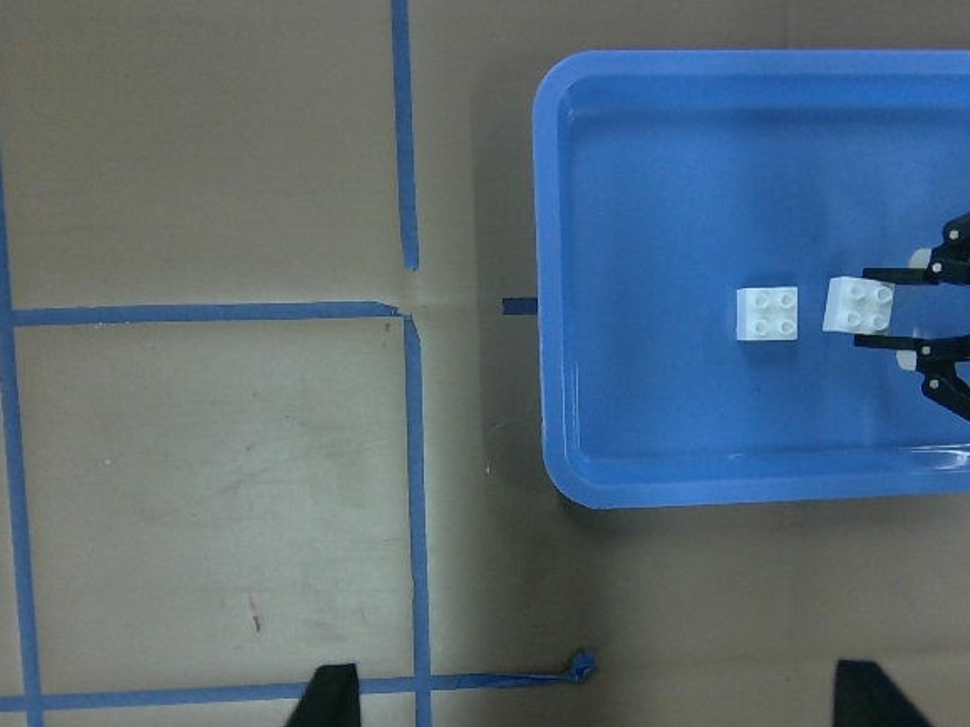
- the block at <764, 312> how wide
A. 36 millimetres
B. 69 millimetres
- A
